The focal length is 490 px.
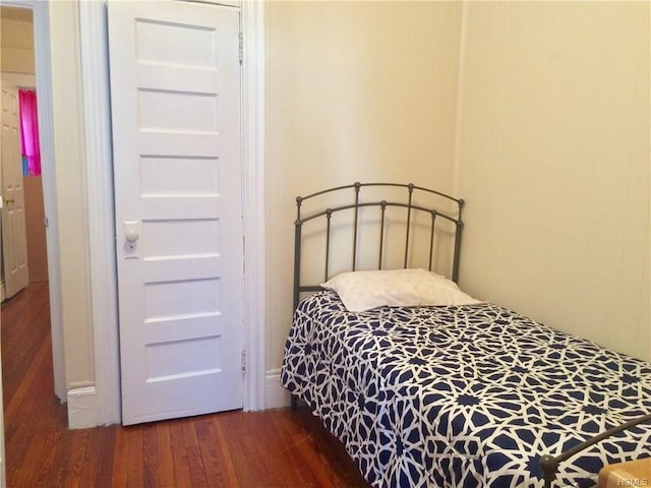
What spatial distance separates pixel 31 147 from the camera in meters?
5.29

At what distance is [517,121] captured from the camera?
7.61ft

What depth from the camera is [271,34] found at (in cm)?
238

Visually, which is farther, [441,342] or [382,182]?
[382,182]

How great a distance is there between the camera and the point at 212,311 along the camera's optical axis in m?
2.47

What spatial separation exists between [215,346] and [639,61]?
2.19 m

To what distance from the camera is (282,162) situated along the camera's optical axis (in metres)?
2.48

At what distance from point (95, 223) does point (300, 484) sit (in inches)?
57.7

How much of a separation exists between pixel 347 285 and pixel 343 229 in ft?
1.31

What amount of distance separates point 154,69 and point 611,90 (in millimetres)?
1911

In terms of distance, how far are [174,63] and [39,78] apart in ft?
2.13

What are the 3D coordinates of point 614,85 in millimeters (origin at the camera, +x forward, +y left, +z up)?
(1838, -1091, 596)

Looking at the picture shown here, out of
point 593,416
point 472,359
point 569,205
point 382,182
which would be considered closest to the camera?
point 593,416

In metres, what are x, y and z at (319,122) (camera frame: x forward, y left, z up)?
(2.52, 0.03, 0.63)

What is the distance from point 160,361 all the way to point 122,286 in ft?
1.38

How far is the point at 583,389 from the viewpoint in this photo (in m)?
1.47

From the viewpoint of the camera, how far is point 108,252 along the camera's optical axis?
90.0 inches

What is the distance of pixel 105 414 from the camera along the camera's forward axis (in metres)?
2.39

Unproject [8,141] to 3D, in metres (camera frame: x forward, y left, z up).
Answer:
(4.68, 3.04, 0.98)

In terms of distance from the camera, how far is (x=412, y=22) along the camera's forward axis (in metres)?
2.62

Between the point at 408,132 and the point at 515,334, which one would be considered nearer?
the point at 515,334

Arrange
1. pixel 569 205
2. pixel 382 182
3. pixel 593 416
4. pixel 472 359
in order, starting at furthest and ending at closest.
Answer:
pixel 382 182
pixel 569 205
pixel 472 359
pixel 593 416
